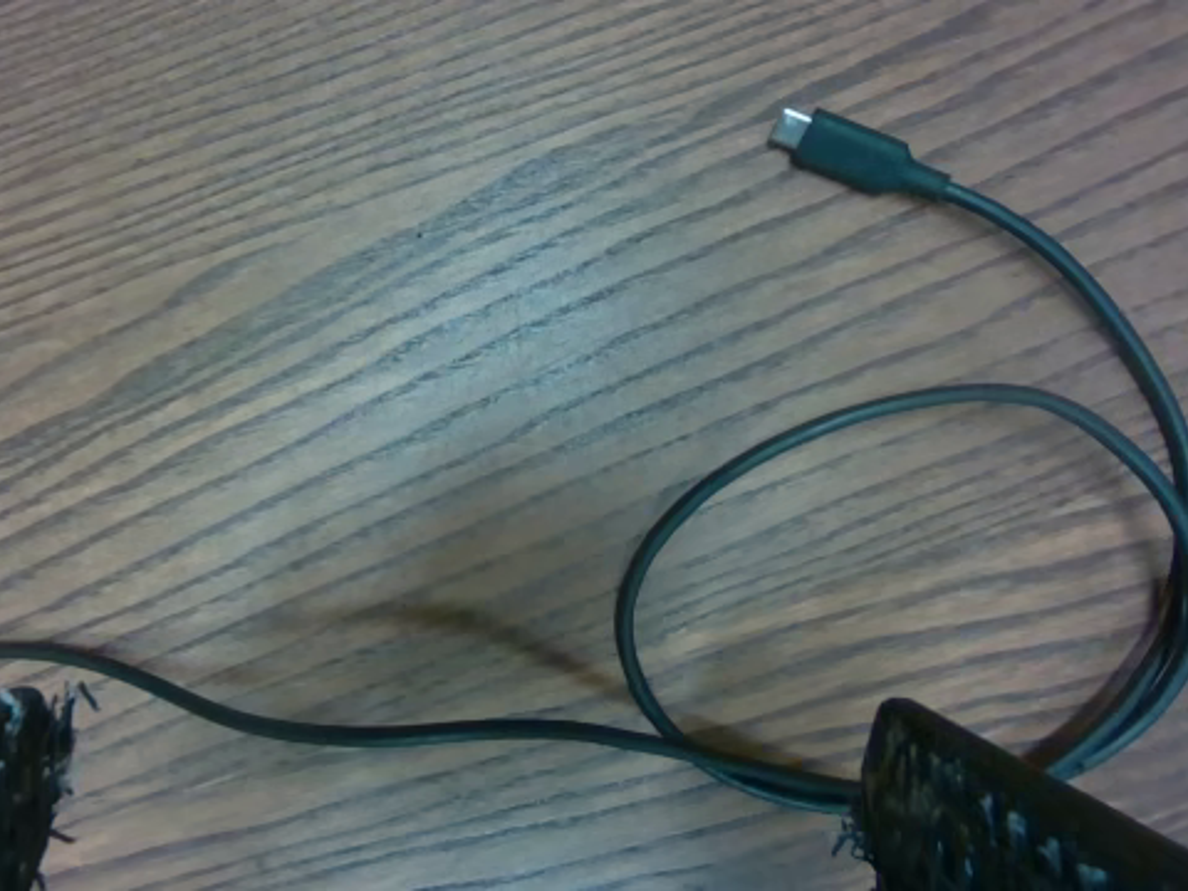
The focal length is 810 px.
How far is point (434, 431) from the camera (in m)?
0.193
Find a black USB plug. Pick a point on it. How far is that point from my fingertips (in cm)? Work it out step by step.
Where the fingertips would meet: at (476, 735), depth ~ 9.5 cm
Black USB plug: at (835, 147), depth ~ 18.6 cm
Forward = object depth - fingertip depth = 18.6 - 9.5 = 9.1 cm
Right of the fingertips ~ 8.3 cm
Down from the fingertips ~ -10.3 cm
Distance = sqrt(forward**2 + right**2 + down**2) = sqrt(9.1**2 + 8.3**2 + (-10.3)**2) = 16.1 cm
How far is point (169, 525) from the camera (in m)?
0.194
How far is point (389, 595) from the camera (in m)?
0.191
